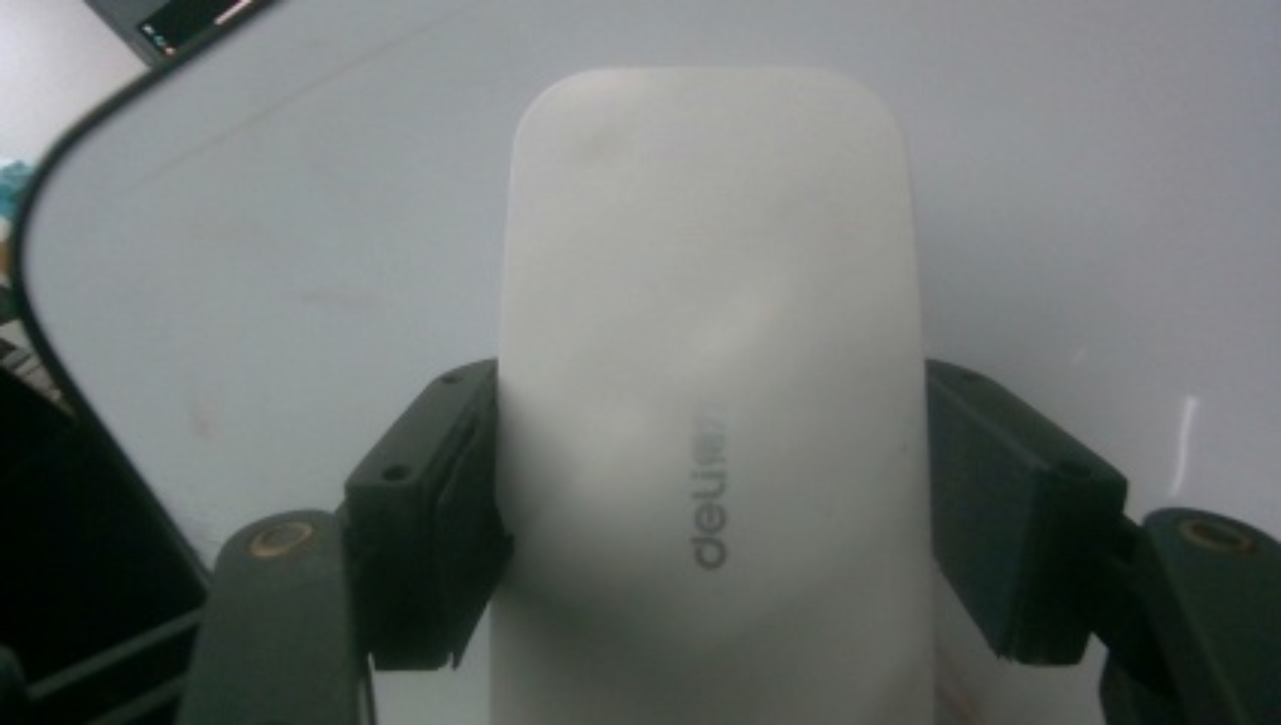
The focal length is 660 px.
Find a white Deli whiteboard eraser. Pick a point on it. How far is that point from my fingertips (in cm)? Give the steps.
Where the fingertips would meet: pixel (696, 406), depth ≈ 11.4 cm
White Deli whiteboard eraser: pixel (714, 596), depth ≈ 8.7 cm
Forward = object depth − fingertip depth = 8.7 − 11.4 = -2.7 cm
Right of the fingertips ≈ 0.0 cm
Down from the fingertips ≈ 2.3 cm
Total distance = √(forward² + right² + down²) = √((-2.7)² + 0.0² + 2.3²) = 3.5 cm
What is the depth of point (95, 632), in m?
0.968
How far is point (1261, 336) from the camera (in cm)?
12.1
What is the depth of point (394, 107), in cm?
12.9
